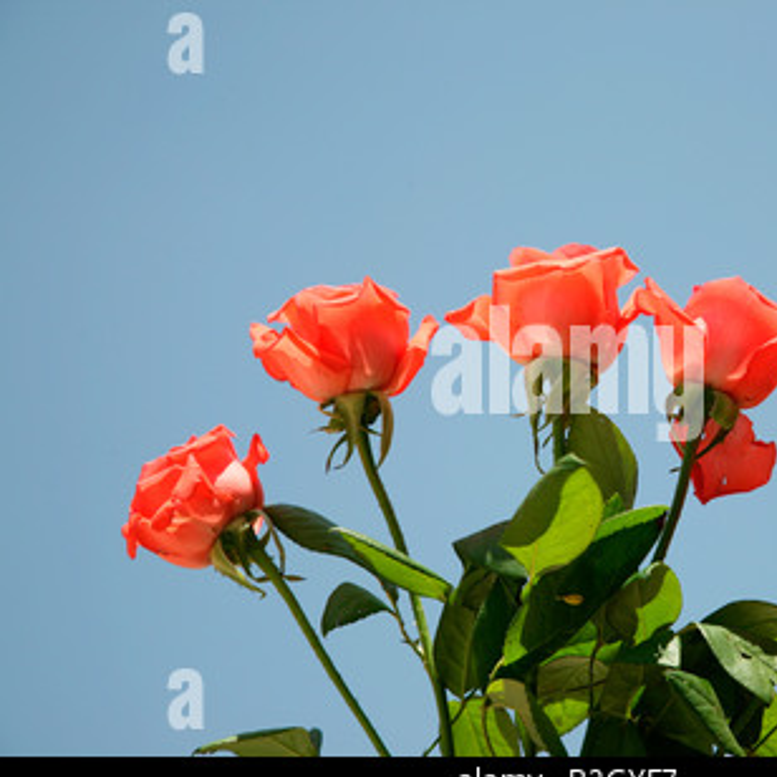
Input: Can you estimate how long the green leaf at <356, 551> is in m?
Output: About 0.076m.
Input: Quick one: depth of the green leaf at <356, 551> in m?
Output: About 0.821m.
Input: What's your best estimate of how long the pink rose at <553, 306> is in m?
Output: About 0.077m.
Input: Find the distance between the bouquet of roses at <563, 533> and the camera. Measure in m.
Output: About 0.791m.
